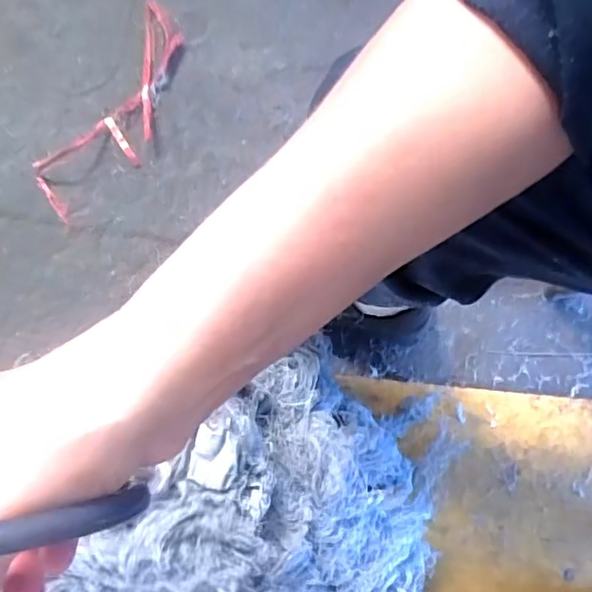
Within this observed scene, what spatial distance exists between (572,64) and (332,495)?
18.95 inches

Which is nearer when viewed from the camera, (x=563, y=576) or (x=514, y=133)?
(x=514, y=133)

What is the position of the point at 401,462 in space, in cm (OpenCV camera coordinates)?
(12.4, 19.6, 67.0)

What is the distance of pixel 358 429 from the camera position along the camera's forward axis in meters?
0.654

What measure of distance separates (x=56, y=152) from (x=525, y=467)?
0.754 m

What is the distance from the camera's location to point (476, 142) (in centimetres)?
21.7

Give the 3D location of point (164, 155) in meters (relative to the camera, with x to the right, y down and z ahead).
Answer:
(-0.185, -0.197, 0.823)

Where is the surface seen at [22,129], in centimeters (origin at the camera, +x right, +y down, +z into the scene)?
(-38.3, -23.3, 82.3)

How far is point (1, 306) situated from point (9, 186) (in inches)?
6.57

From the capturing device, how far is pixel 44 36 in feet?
2.877

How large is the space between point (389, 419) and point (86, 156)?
1.805 feet

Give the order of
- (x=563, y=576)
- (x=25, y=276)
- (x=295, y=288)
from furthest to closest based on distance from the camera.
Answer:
1. (x=25, y=276)
2. (x=563, y=576)
3. (x=295, y=288)

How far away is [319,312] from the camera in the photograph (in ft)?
0.734

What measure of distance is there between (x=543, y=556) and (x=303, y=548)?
13.51 inches

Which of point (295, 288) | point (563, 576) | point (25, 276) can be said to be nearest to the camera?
point (295, 288)

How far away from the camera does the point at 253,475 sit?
54.8 cm

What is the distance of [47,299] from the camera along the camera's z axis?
0.782m

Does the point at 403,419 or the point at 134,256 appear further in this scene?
the point at 134,256

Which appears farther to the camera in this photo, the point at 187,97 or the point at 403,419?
the point at 187,97

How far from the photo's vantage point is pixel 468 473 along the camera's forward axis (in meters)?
0.721

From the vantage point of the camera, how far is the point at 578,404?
0.729 metres

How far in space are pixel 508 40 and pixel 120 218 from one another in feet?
2.201

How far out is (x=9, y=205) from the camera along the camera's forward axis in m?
0.802
